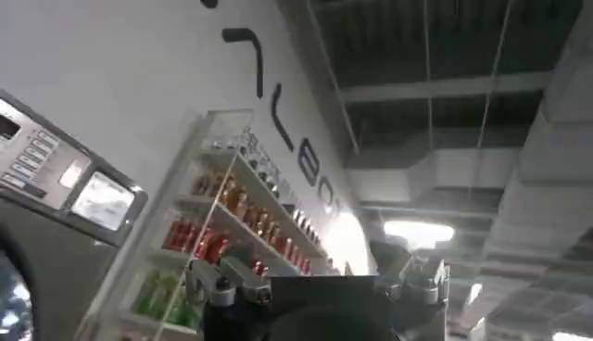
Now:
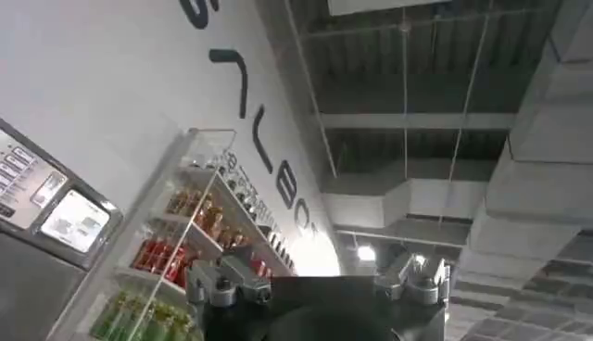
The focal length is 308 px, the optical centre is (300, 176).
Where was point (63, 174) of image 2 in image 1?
[87, 156]
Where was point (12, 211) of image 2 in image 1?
[44, 193]
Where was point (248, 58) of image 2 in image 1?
[262, 35]
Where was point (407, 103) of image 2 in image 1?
[430, 69]
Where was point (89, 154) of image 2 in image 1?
[115, 141]
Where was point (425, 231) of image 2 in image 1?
[454, 202]
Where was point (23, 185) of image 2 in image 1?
[51, 168]
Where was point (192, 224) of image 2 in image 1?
[216, 205]
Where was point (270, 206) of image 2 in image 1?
[293, 184]
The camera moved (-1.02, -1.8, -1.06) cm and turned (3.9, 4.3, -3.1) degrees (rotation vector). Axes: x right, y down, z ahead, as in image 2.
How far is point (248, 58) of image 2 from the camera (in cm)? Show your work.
Same point in image 1: (262, 35)
Lens distortion: small
With the camera's turn undone = (262, 35) rotated by (-3.9, -4.3, 3.1) degrees = (247, 56)
Parallax in y = 56 − 58 = -2 px, too small to triangulate
Depth by eye ≈ 274.3 cm
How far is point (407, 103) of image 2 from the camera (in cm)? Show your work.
Same point in image 1: (430, 69)
Lens distortion: small
With the camera's turn undone = (430, 69) rotated by (-3.9, -4.3, 3.1) degrees = (406, 101)
Parallax in y = 101 − 103 = -2 px, too small to triangulate
Depth by eye ≈ 383.5 cm
